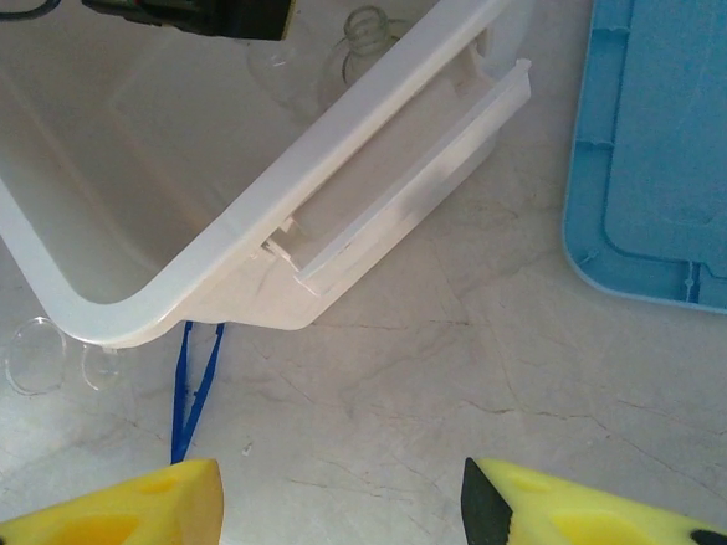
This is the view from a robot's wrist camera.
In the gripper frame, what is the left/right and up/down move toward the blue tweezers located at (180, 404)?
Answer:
The in-plane displacement from the gripper axis to the blue tweezers located at (180, 404) amounts to 10.7 centimeters left and 13.7 centimeters down.
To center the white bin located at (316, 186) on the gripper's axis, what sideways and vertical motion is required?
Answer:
In the tool frame, pointing the fingers straight at the white bin located at (316, 186) calls for a shift of 0.8 centimeters left and 3.7 centimeters up.
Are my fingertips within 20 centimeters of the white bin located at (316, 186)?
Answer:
Yes
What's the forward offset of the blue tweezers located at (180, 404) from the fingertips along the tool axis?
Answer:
About 19.7 centimeters.
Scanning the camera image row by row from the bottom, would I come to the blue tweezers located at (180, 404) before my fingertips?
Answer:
No.
